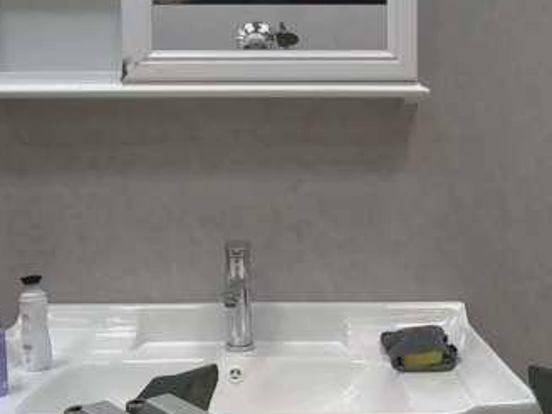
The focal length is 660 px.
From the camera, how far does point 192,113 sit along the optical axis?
3.973 ft

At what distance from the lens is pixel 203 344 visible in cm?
118.5

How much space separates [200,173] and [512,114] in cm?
58.1

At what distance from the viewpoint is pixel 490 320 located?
1.190 m

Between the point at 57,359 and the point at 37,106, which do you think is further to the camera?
the point at 37,106

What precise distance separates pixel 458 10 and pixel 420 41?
8.8 centimetres

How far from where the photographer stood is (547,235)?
1.175 meters

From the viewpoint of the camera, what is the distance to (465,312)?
1.192 meters

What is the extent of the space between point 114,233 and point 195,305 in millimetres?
198

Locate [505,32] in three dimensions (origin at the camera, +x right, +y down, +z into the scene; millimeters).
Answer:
(418, -317, 1163)

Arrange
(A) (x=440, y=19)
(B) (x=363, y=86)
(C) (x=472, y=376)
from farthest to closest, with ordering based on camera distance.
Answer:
(A) (x=440, y=19)
(B) (x=363, y=86)
(C) (x=472, y=376)

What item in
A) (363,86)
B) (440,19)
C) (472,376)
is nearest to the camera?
(472,376)

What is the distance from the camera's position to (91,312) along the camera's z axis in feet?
3.994

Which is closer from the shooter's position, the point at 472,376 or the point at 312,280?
the point at 472,376

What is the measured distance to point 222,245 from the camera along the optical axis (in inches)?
47.98

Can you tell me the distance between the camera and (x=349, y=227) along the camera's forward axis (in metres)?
1.201

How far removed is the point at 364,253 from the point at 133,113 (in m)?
0.492

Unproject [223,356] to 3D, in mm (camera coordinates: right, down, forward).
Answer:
(-86, 256, 1125)

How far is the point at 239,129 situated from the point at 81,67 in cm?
30.0

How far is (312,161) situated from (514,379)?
54.6 centimetres

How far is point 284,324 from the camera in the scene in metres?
1.192

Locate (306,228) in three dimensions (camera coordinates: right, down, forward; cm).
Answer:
(5.8, 4.1, 120.6)

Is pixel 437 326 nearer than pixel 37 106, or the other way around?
pixel 437 326
